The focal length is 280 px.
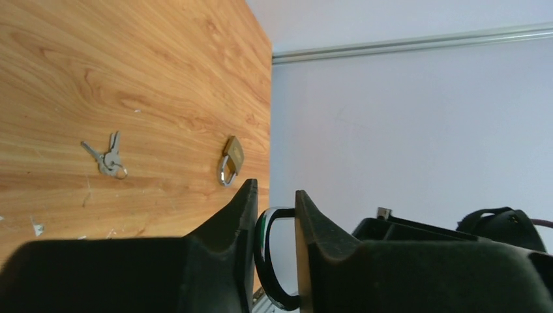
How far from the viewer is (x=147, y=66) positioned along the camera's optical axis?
1.160ft

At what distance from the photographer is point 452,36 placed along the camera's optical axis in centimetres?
78.7

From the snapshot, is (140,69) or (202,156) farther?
(202,156)

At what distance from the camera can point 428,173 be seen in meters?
0.779

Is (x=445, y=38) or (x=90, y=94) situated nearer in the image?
(x=90, y=94)

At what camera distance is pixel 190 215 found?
17.25 inches

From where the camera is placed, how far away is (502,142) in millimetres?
738

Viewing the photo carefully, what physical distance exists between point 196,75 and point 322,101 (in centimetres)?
50.1

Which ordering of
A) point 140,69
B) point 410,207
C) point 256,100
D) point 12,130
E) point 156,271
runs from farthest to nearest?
point 410,207
point 256,100
point 140,69
point 12,130
point 156,271

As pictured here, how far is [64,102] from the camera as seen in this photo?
252mm

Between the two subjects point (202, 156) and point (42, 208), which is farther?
point (202, 156)

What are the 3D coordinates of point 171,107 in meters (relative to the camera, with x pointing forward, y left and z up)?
(0.399, 0.157, 0.074)

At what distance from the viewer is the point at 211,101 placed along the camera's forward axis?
51.0cm

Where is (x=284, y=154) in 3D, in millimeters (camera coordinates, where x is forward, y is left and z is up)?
(897, -10, 16)

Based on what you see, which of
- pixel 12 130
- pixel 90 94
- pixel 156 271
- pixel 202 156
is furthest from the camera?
pixel 202 156

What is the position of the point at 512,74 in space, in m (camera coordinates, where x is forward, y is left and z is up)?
(0.749, -0.623, 0.228)

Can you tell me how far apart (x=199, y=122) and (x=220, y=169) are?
3.98 inches

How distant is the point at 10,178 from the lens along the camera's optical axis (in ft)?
0.696

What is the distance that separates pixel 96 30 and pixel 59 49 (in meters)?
0.050

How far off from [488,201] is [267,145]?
0.610 m

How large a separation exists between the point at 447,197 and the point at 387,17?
0.503 metres

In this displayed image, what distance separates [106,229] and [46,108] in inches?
5.16

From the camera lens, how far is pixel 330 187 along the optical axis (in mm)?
847
